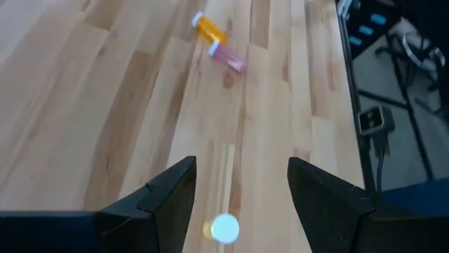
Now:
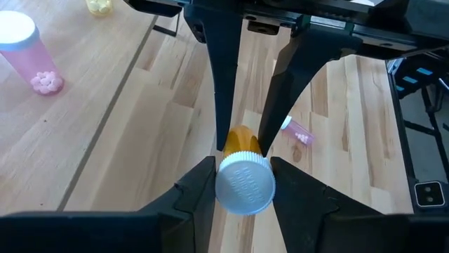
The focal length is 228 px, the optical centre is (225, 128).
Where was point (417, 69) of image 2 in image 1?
[372, 16]
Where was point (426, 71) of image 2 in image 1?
[381, 18]
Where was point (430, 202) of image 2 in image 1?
[371, 126]
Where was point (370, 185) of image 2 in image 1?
[311, 115]
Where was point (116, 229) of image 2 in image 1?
on the gripper
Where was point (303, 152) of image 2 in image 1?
[236, 79]
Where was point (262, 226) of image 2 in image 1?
[181, 148]
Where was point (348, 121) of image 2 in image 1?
[290, 54]
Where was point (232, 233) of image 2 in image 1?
[144, 154]
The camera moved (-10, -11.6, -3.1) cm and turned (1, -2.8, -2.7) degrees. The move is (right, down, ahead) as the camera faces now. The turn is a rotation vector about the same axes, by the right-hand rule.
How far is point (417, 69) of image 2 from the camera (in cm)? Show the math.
Match in image 1: (372, 16)
Lens distortion: small
With the camera's turn undone = (372, 16) rotated by (-1, 2.8, 2.7) degrees = (392, 25)
Disparity in y = 25 - 69 = -44 px
Pixels from centre = 25 - 128 = -103 px
Depth = (focal length * move down - pixels from centre * move ahead) / disparity = (228 * (-11.6) - (-103) * (-3.1)) / (-44) = (-2644.8 - 319.3) / (-44) = -2964.1 / (-44) = 67.4 cm
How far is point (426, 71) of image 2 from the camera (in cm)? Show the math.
Match in image 1: (381, 18)
Lens distortion: small
With the camera's turn undone = (381, 18) rotated by (-1, 2.8, 2.7) degrees = (402, 27)
Disparity in y = 27 - 71 = -44 px
Pixels from centre = 27 - 128 = -101 px
Depth = (focal length * move down - pixels from centre * move ahead) / disparity = (228 * (-11.6) - (-101) * (-3.1)) / (-44) = (-2644.8 - 313.1) / (-44) = -2957.9 / (-44) = 67.2 cm
